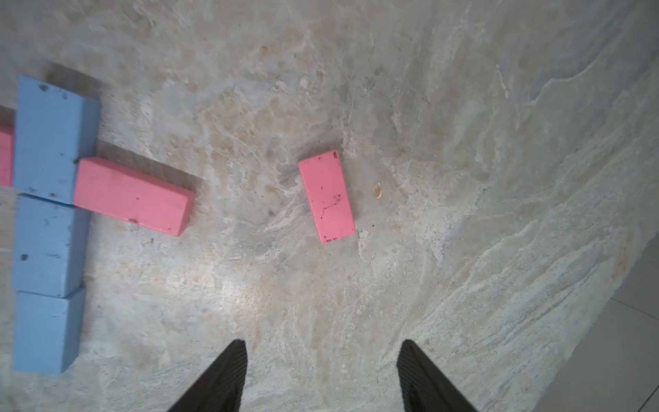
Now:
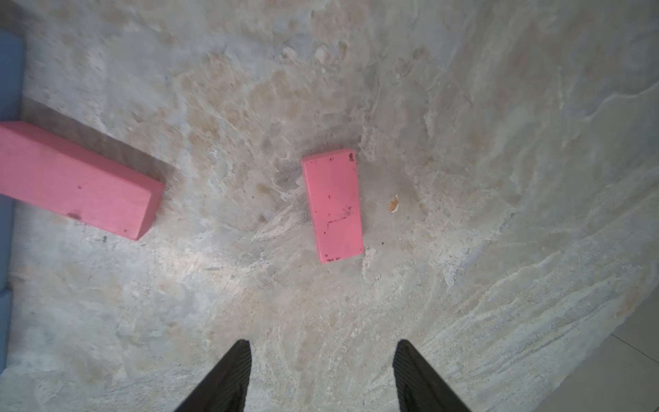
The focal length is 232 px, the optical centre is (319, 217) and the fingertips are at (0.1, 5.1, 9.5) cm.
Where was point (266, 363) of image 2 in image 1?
[285, 343]
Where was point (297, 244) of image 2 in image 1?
[301, 232]
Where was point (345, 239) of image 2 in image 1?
[339, 221]
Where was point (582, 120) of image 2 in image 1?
[528, 104]
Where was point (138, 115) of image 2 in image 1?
[175, 143]
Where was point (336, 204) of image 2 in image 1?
[328, 193]
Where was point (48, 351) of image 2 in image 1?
[110, 339]
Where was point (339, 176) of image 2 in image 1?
[328, 171]
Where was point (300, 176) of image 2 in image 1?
[298, 175]
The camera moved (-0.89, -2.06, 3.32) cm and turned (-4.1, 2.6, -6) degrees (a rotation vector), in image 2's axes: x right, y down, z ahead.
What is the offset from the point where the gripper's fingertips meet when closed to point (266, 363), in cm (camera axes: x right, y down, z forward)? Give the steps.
Match in image 1: (285, 343)
Lens distortion: small
Corrected for the turn = (285, 343) rotated by (4.1, -2.6, 6) degrees = (264, 319)
Disparity in y = 319 − 363 = -44 px
Pixels from centre = 319 − 217 = 102 px
Depth = (focal length × move down − pixels from centre × move ahead) ÷ disparity = (232 × (-2.06) − 102 × 3.32) ÷ (-44) = (-477.92 − 338.64) ÷ (-44) = -816.56 ÷ (-44) = 18.6 cm
Right of the camera ≈ -4.3 cm
Down from the camera ≈ 10.9 cm
Offset = (right, down, depth) − fingertips = (-4.3, 10.9, 18.6) − (0.1, 5.1, 9.5) = (-4.4, 5.8, 9.1) cm
Is that point where the fingertips would close? no
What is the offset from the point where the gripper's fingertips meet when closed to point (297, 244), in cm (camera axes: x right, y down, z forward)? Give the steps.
Match in image 1: (301, 232)
Lens distortion: small
Corrected for the turn = (301, 232) rotated by (4.1, -2.6, 6) degrees = (290, 213)
Disparity in y = 213 − 244 = -31 px
Pixels from centre = 213 − 217 = -4 px
Depth = (focal length × move down − pixels from centre × move ahead) ÷ disparity = (232 × (-2.06) − (-4) × 3.32) ÷ (-31) = (-477.92 − (-13.28)) ÷ (-31) = -464.64 ÷ (-31) = 15.0 cm
Right of the camera ≈ -1.5 cm
Down from the camera ≈ 1.6 cm
Offset = (right, down, depth) − fingertips = (-1.5, 1.6, 15.0) − (0.1, 5.1, 9.5) = (-1.6, -3.5, 5.5) cm
Is that point where the fingertips would close? no
